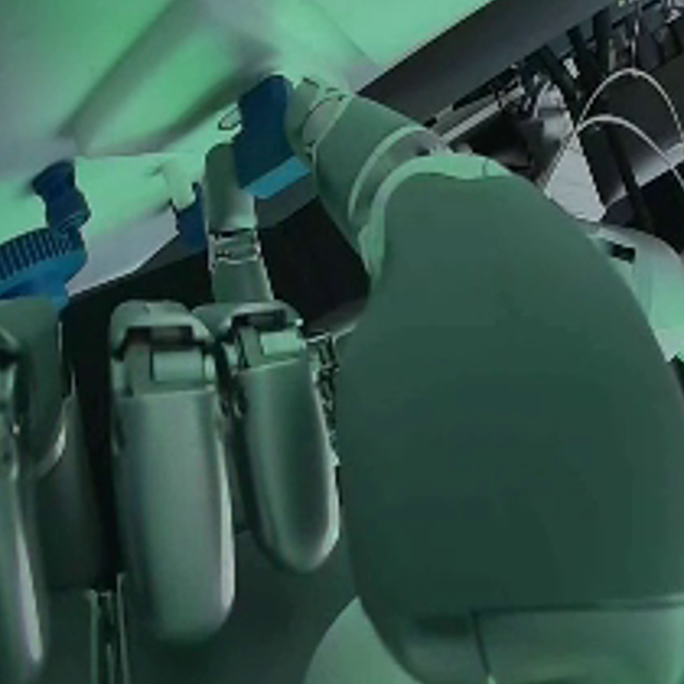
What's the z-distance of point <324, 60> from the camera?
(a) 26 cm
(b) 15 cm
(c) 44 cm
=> b
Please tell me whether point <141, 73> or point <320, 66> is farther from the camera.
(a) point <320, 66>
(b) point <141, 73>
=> a
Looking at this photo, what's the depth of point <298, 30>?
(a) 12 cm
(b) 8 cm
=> a
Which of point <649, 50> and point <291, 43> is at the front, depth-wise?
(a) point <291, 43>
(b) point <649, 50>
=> a
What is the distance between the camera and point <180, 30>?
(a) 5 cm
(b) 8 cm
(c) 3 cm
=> b
